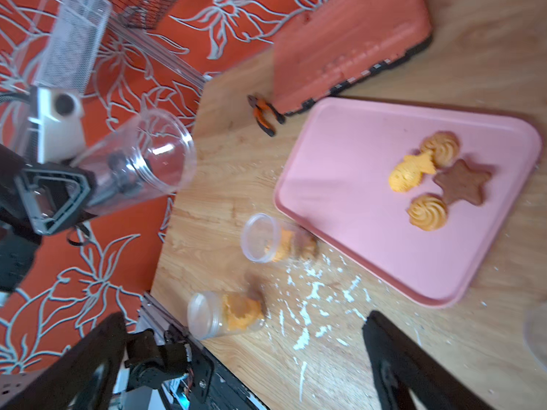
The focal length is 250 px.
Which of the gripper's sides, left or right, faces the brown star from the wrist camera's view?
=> right
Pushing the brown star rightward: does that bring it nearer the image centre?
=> no
